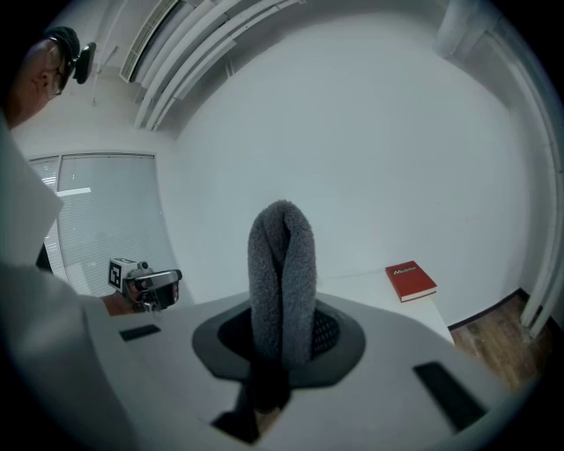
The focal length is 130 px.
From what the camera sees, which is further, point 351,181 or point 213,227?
point 213,227

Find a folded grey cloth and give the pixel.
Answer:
(281,282)

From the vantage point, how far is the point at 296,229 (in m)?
0.07

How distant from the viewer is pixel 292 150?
73.4 centimetres

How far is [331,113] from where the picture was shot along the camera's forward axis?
0.60 meters

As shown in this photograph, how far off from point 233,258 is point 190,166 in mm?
1032

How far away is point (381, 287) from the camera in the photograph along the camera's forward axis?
520 millimetres

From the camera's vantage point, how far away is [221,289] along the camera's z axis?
1.11 metres

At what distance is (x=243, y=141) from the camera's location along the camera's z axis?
85.3 cm

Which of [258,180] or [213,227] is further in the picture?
[213,227]

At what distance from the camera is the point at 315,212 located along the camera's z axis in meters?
0.76

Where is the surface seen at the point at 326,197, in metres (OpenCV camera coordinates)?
(0.247, -0.141, 0.706)

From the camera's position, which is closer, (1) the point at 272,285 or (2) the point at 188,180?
(1) the point at 272,285

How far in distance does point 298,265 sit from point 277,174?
2.626 ft

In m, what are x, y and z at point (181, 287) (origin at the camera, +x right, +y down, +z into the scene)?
(-1.074, 0.687, 1.135)

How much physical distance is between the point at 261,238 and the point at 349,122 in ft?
2.74

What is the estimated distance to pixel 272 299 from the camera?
2.59 inches

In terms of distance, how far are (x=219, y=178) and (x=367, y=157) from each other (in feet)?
3.35
